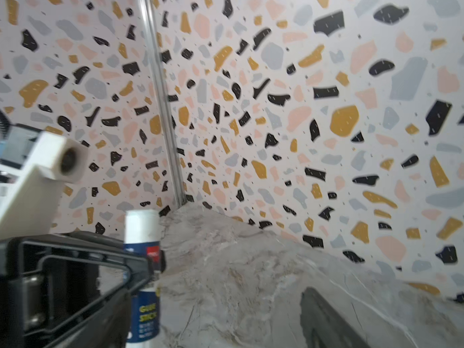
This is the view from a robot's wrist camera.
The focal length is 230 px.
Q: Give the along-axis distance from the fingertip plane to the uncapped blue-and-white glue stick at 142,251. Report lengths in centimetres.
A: 5.2 cm
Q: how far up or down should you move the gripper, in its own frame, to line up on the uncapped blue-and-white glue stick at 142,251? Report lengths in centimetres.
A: down: 2.6 cm
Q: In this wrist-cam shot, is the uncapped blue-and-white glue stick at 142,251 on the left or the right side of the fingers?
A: left
